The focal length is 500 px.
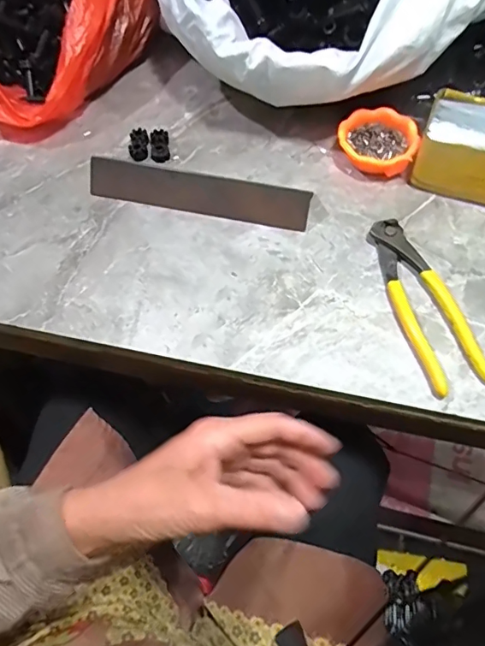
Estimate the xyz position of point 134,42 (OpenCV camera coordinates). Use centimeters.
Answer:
(-12.4, -32.3, 57.0)

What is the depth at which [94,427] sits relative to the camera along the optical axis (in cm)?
55.4

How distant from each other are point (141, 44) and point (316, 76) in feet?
0.803

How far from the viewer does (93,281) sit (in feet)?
1.478

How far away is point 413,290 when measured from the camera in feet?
1.420

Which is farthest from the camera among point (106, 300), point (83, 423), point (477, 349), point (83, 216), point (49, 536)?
point (83, 423)

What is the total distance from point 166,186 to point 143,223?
46mm

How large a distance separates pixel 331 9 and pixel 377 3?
0.170 ft

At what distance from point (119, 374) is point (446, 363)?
0.359m

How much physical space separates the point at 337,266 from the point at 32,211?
304mm

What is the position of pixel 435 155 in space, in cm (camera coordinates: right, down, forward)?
(18.0, -15.7, 46.1)

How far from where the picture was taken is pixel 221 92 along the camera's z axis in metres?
0.577

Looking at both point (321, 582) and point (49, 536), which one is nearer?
point (49, 536)

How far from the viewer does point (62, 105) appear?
52.8 centimetres

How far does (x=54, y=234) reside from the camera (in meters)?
0.480

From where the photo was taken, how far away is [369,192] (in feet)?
1.607

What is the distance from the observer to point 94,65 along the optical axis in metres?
0.542

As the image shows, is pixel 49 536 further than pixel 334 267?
No

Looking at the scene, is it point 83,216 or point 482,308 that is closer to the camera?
point 482,308

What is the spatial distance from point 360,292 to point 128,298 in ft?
0.667

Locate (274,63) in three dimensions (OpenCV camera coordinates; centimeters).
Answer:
(2.9, -23.4, 44.6)

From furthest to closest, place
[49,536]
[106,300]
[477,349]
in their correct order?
[106,300], [477,349], [49,536]

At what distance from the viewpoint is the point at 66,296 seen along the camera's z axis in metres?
0.444
